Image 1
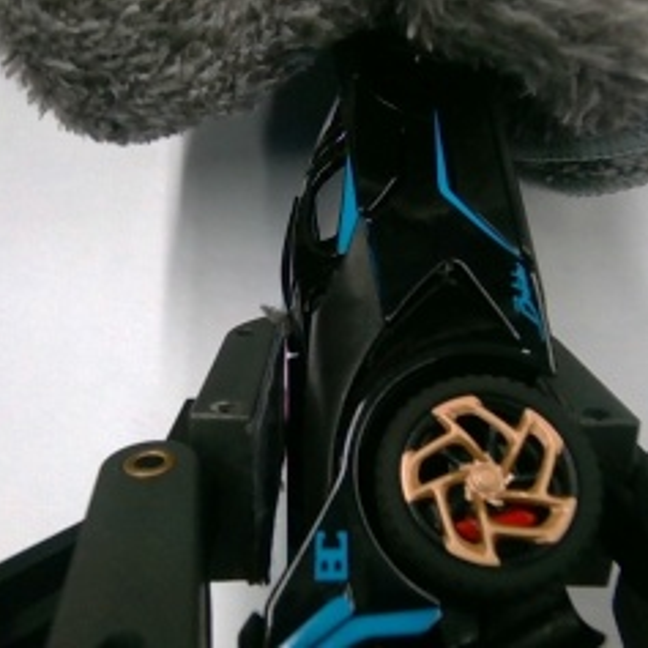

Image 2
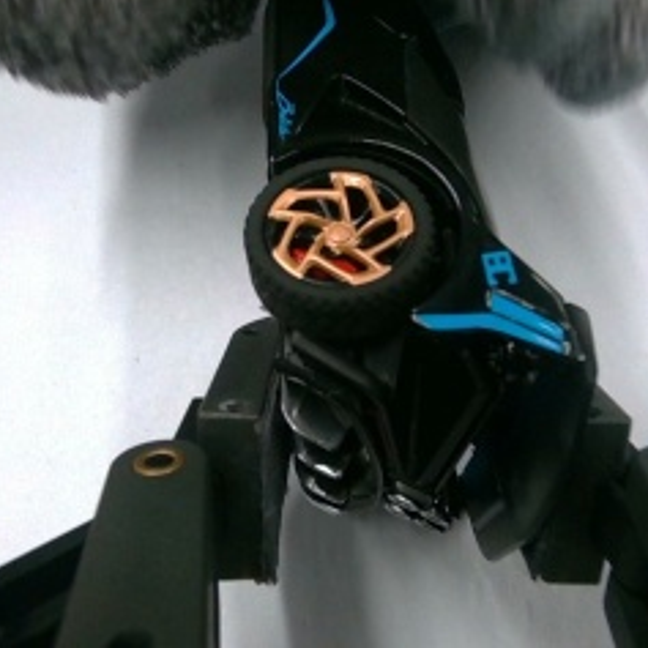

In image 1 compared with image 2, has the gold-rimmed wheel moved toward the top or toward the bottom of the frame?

toward the bottom

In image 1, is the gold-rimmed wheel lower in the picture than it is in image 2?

yes

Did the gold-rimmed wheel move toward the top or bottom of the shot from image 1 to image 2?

top

